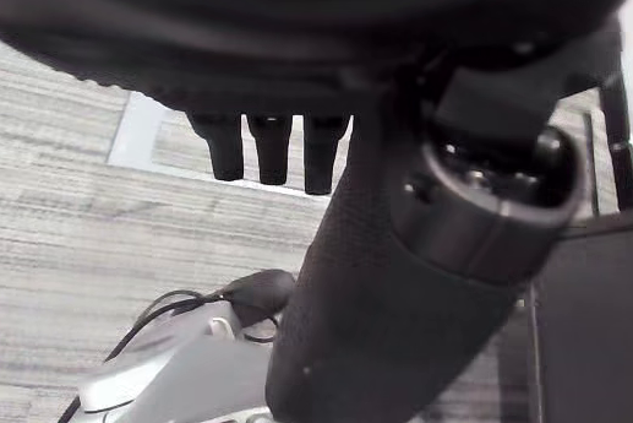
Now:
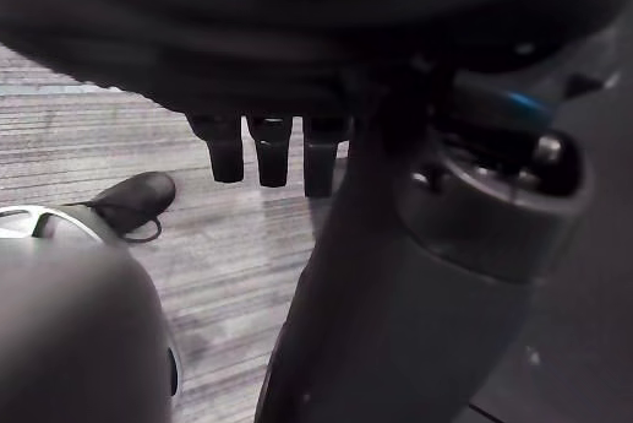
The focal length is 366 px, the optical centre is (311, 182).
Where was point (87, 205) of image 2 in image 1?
moved
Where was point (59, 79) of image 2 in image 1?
moved
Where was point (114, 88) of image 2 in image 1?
moved
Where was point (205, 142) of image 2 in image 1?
moved
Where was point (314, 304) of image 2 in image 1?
on the gripper
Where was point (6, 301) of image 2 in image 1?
out of view
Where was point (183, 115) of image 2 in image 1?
moved
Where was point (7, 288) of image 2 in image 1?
out of view
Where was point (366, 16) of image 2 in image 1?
on the gripper
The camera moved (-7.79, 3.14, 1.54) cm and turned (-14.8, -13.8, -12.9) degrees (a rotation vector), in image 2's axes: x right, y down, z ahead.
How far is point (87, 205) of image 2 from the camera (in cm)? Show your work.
In image 1: it moved, so can't triangulate
Estimated depth ≈ 4.9 cm
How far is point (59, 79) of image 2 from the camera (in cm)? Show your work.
In image 1: it moved, so can't triangulate
Estimated depth ≈ 4.8 cm
